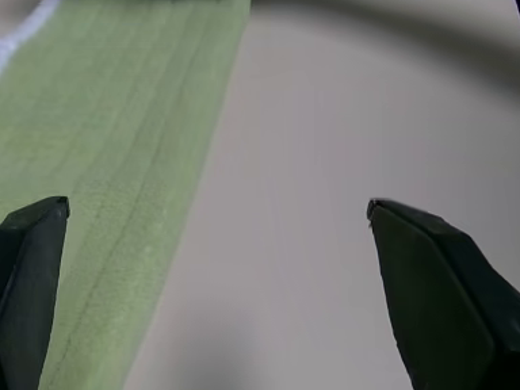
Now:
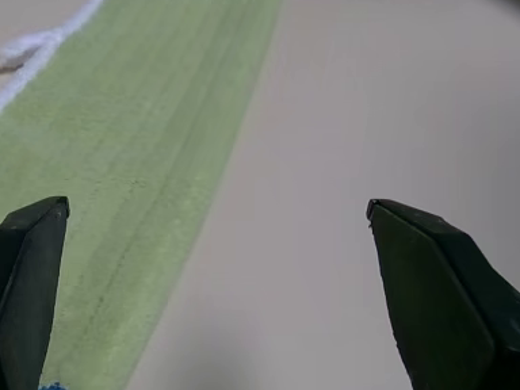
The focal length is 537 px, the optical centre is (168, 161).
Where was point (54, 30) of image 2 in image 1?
[6, 38]
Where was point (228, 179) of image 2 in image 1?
[203, 194]
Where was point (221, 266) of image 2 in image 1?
[201, 293]
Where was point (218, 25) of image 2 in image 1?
[184, 24]
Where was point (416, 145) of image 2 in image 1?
[397, 145]
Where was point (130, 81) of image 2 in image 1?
[92, 91]
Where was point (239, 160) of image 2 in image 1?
[213, 172]
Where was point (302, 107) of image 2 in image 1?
[277, 110]
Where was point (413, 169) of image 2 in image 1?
[397, 172]
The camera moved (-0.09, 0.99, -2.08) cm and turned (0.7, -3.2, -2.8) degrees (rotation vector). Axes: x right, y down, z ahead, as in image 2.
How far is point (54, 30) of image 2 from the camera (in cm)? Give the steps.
In image 1: (6, 38)
Lens distortion: small
With the camera's turn undone = (6, 38) rotated by (-0.7, 3.2, 2.8) degrees = (44, 40)
Shift in x = 44 - 54 = -10 px
Pixels from centre = 44 - 168 = -124 px
Depth = (focal length * move right - pixels from centre * move ahead) / shift = (537 * (-0.09) - (-124) * (-2.08)) / (-10) = (-48.33 - 257.92) / (-10) = -306.25 / (-10) = 30.6 cm
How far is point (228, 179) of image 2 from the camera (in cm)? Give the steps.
In image 1: (203, 194)
Lens distortion: small
With the camera's turn undone = (203, 194) rotated by (-0.7, 3.2, 2.8) degrees = (231, 203)
Shift in y = 203 - 179 = 24 px
Pixels from centre = 203 - 161 = 42 px
Depth = (focal length * move down - pixels from centre * move ahead) / shift = (537 * 0.99 - 42 * (-2.08)) / 24 = (531.63 - (-87.36)) / 24 = 618.99 / 24 = 25.8 cm
